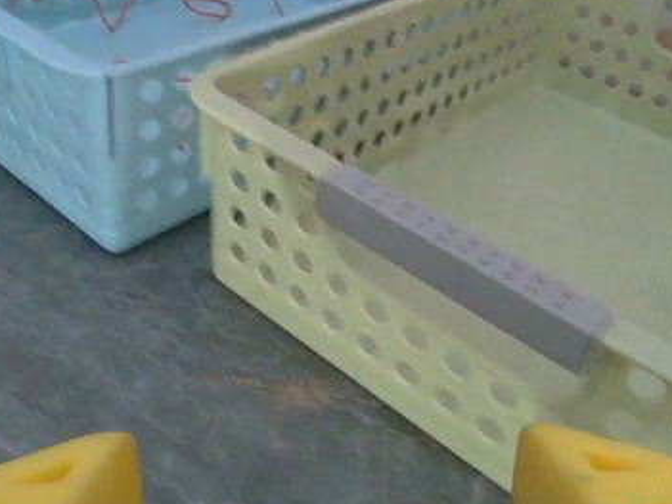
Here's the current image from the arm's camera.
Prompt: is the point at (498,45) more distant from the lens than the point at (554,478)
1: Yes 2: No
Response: 1

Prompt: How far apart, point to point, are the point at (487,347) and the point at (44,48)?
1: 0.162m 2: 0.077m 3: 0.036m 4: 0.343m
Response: 1

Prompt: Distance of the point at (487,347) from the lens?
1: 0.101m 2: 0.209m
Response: 2

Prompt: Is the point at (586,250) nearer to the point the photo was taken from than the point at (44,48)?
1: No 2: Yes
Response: 1

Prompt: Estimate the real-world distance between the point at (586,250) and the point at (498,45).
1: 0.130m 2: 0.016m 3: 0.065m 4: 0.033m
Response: 1

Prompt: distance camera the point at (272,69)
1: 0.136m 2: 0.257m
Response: 2

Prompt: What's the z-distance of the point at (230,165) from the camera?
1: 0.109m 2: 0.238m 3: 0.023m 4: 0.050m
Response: 2

